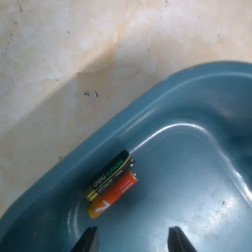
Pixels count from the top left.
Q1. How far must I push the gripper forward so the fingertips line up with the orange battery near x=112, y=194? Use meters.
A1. 0.028 m

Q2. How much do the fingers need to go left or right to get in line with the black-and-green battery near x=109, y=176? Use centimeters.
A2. Left by 2.0 cm

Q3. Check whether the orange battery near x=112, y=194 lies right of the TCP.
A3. No

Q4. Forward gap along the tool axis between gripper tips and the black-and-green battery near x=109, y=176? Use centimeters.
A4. 3.3 cm

